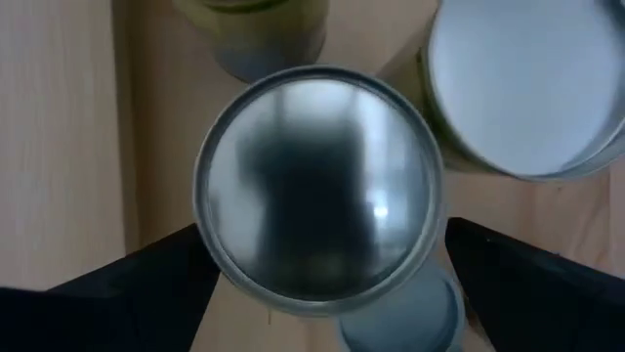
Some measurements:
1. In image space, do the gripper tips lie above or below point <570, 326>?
Above.
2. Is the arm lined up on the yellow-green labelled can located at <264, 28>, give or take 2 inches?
No.
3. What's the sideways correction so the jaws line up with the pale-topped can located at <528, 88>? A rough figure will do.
Right by 4 centimeters.
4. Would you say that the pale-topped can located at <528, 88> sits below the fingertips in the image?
No.
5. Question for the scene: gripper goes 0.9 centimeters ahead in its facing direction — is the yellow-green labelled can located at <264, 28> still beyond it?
Yes.
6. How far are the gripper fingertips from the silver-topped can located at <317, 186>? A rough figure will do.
4 centimeters.
